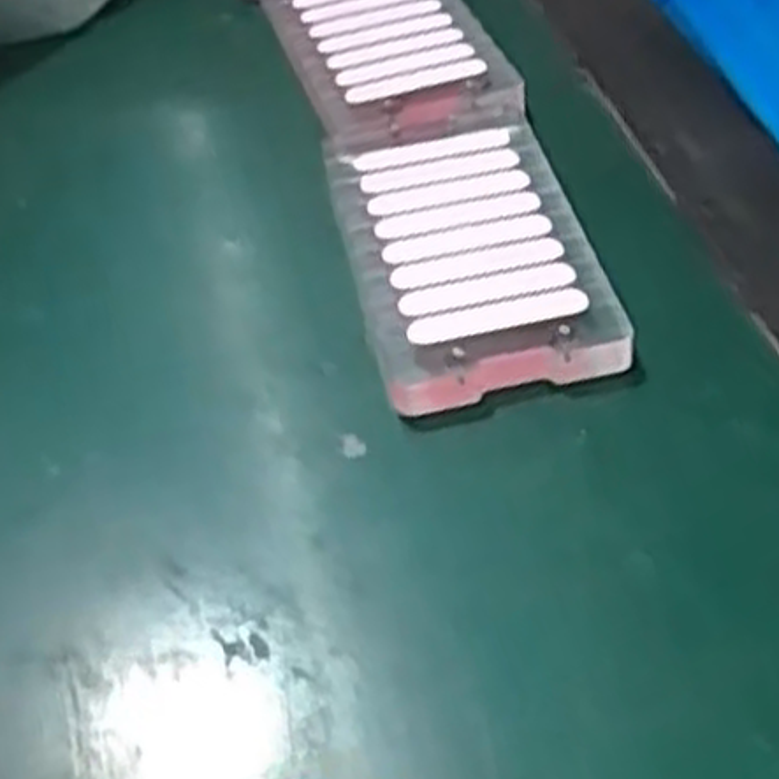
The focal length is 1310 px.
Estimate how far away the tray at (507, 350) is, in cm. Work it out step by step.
Edge pixels: (507, 125), (563, 384)
True size ≈ 8.0 cm
Size in pixels = √((563 − 507)² + (384 − 125)²) = 265 px
Depth = focal length × true size / size in pixels = 1310 × 8.0 / 265 = 39.5 cm
